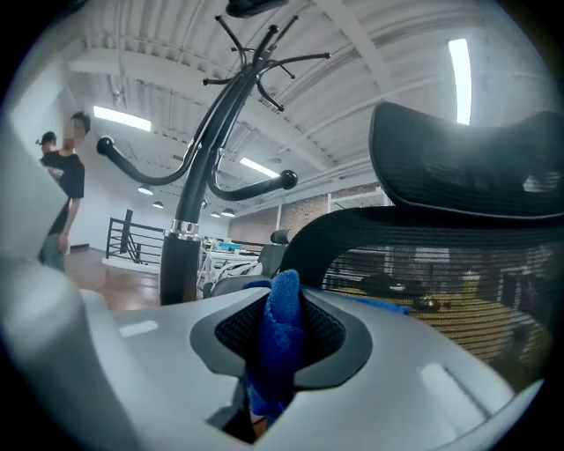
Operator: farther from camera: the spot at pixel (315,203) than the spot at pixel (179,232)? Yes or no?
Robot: yes
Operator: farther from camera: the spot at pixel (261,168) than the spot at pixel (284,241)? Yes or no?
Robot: yes
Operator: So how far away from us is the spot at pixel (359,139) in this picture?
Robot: approx. 2.03 m
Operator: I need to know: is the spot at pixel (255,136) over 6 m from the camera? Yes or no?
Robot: no
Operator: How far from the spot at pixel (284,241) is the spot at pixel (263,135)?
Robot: approx. 2.13 m
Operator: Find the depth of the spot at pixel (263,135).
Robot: approx. 2.29 m
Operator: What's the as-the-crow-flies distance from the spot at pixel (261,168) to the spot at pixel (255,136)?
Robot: approx. 0.68 m
